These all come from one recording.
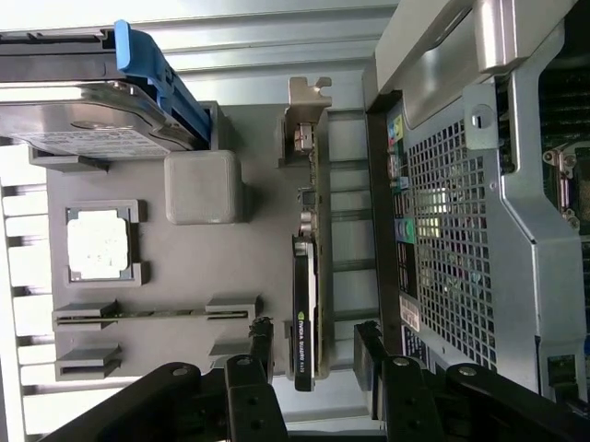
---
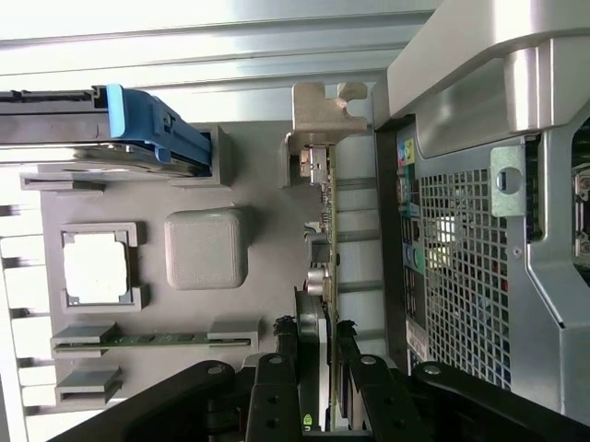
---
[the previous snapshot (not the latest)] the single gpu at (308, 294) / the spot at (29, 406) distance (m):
0.262
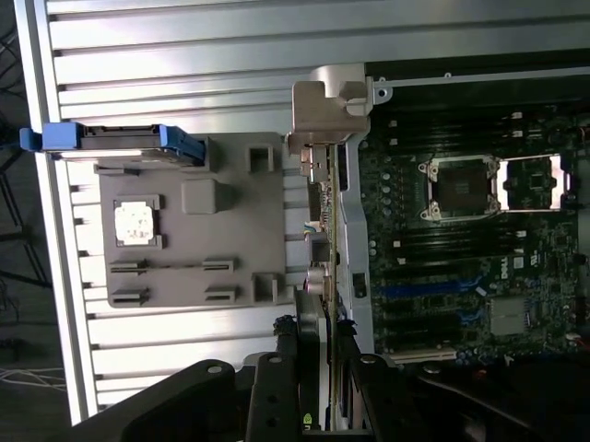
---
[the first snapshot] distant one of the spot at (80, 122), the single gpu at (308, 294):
single gpu at (308, 294)
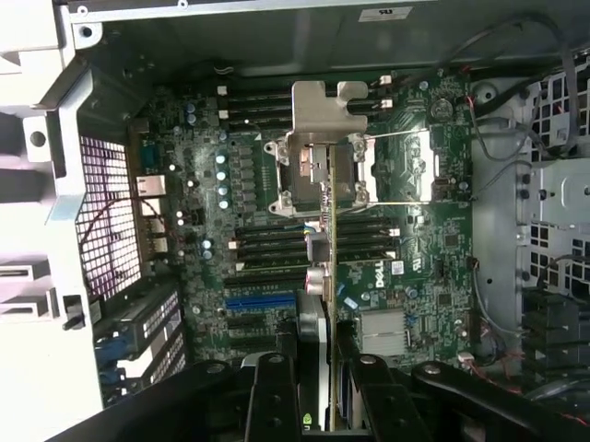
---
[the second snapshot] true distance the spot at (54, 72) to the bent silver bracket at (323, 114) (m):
0.245
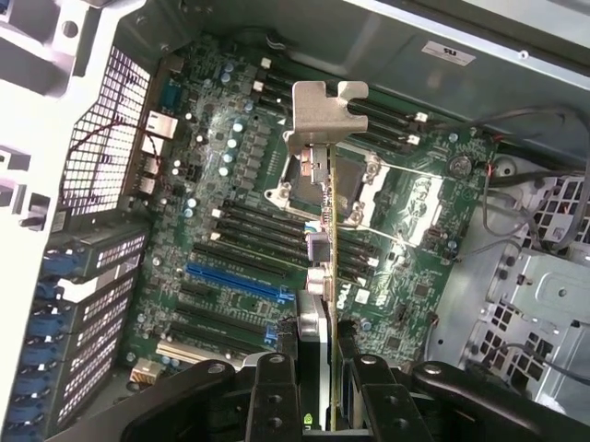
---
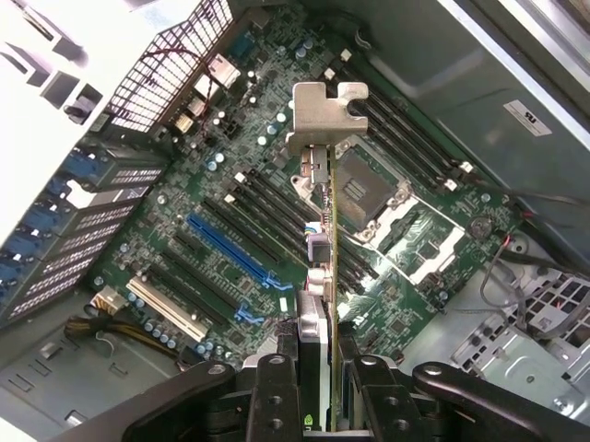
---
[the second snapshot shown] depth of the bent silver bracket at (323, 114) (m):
0.130
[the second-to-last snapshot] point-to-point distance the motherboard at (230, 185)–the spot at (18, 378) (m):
0.207
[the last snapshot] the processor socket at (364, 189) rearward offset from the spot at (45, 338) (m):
0.062
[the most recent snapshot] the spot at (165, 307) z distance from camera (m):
0.336
